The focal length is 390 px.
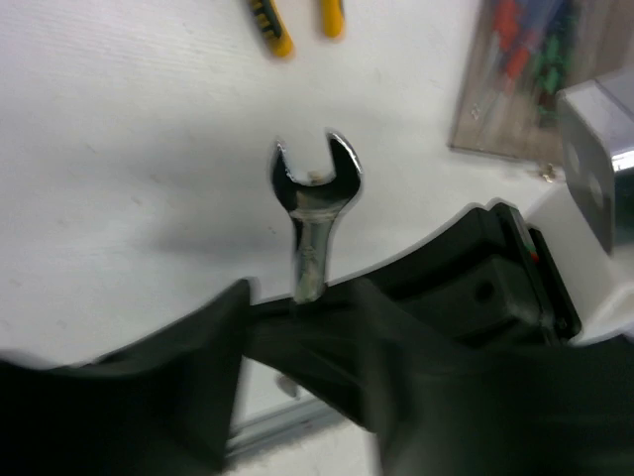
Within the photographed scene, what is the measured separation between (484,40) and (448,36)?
3.9 cm

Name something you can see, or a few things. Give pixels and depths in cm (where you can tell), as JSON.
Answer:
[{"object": "bins", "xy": [515, 80]}, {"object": "silver open-end wrench", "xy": [315, 189], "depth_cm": 12.4}]

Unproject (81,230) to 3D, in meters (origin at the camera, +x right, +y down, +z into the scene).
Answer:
(-0.121, -0.007, 0.195)

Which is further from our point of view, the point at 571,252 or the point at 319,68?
the point at 319,68

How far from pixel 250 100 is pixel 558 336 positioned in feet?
0.63

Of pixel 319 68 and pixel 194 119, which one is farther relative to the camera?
pixel 319 68

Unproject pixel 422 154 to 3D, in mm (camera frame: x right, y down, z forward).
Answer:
(87, -75, 326)

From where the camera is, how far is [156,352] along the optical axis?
0.251 feet

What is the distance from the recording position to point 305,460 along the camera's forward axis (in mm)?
352

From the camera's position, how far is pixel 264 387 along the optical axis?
11.96 inches

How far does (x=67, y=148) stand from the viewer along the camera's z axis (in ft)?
0.60

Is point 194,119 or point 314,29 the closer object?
point 194,119

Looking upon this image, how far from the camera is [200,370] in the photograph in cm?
8.2

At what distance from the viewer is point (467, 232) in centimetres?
14.3

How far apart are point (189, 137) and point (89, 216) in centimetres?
6.6

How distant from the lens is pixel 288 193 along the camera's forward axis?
4.95 inches

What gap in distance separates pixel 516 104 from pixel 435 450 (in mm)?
403

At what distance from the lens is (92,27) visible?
0.568 feet
